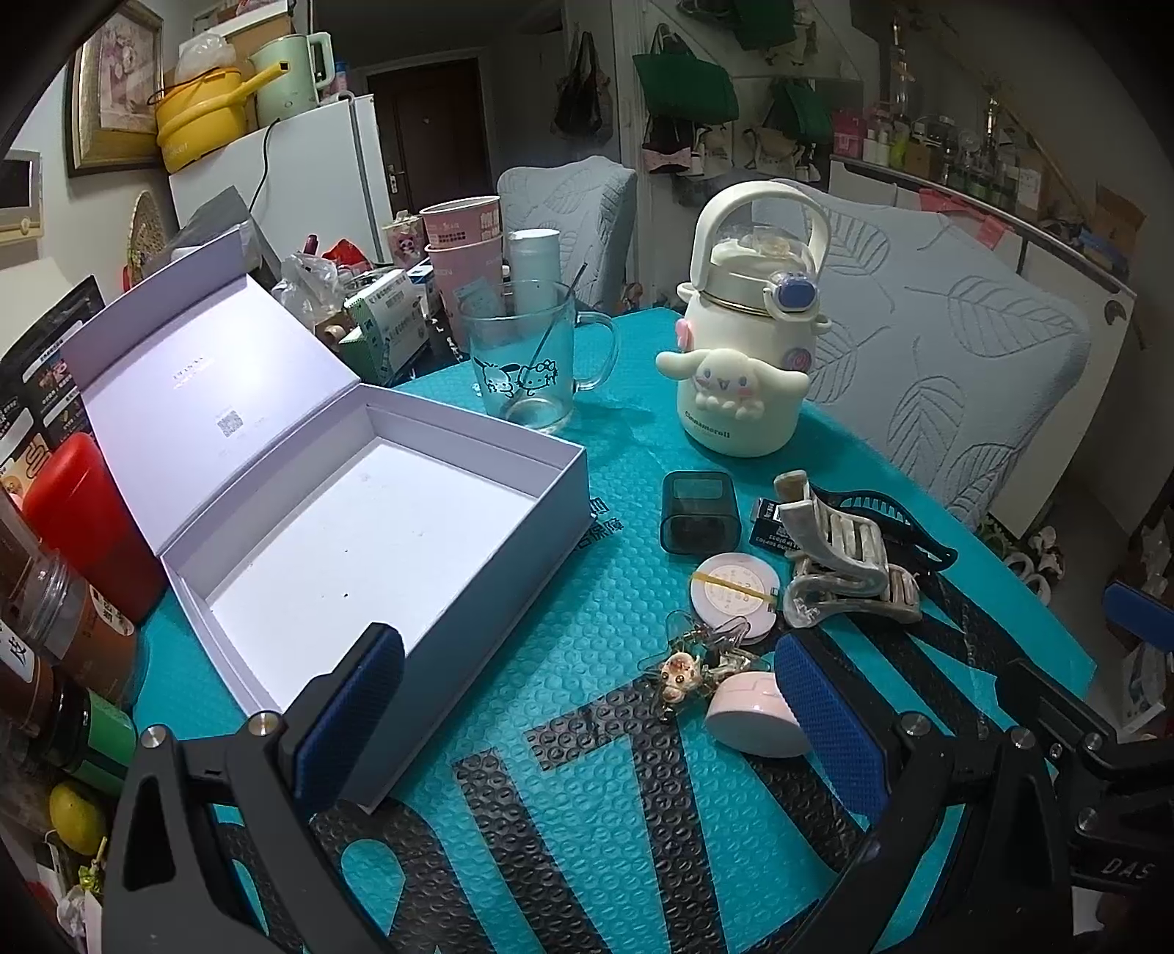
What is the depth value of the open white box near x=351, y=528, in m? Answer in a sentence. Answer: Along the camera's viewing axis, the open white box near x=351, y=528 is 0.294 metres out.
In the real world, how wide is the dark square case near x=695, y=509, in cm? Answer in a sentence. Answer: Side to side, the width of the dark square case near x=695, y=509 is about 4.3 centimetres.
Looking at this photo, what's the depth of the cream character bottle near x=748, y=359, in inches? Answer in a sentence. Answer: The cream character bottle near x=748, y=359 appears at a camera distance of 9.9 inches.
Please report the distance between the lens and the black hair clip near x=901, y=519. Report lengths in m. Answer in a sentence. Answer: From the lens, the black hair clip near x=901, y=519 is about 0.217 metres away.
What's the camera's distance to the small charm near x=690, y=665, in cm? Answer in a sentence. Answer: The range from the camera to the small charm near x=690, y=665 is 18.2 centimetres.
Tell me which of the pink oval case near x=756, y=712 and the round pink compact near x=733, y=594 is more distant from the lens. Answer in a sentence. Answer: Seen from the camera, of the pink oval case near x=756, y=712 and the round pink compact near x=733, y=594 the further one is the round pink compact.
